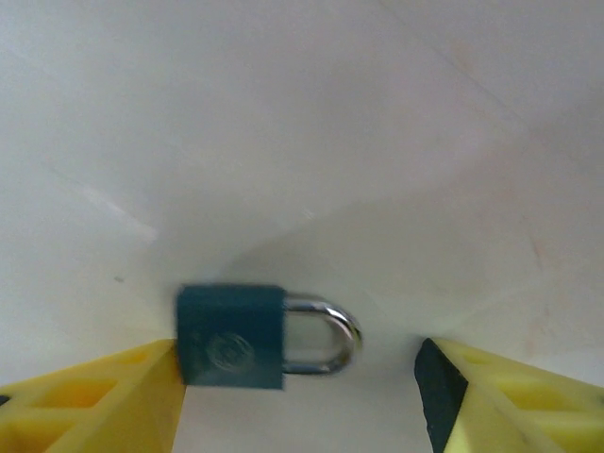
Input: The teal-bodied padlock @ (232,338), relative to the gripper: left side or right side?
Output: left
Input: Quick one: depth of the shackle @ (342,332)?
Output: ~0.09m
Input: What lateral correction lines the TCP up with the shackle @ (342,332)?
Output: 0.01m to the right
